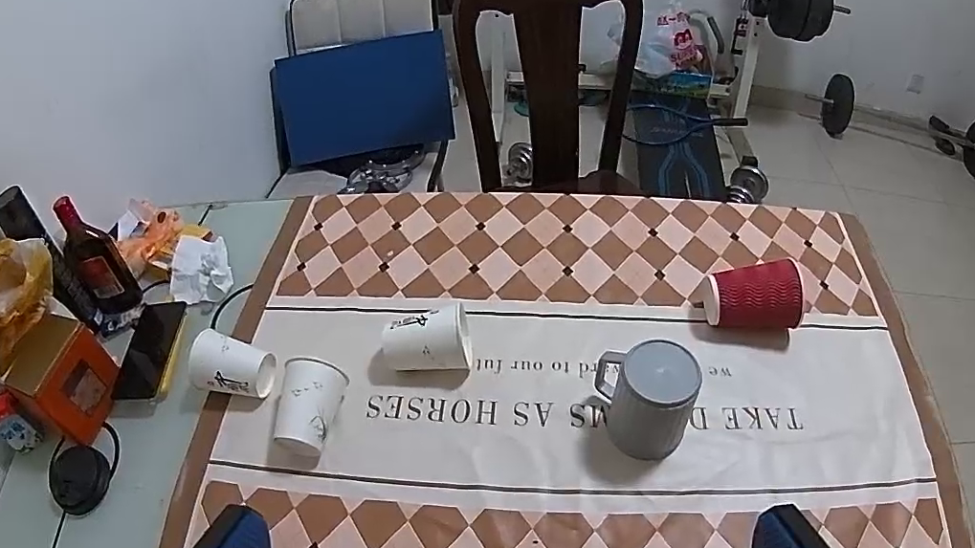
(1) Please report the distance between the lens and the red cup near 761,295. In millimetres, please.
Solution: 606 millimetres
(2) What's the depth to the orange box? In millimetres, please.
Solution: 520 millimetres
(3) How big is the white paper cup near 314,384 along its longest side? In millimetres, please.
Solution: 93 millimetres
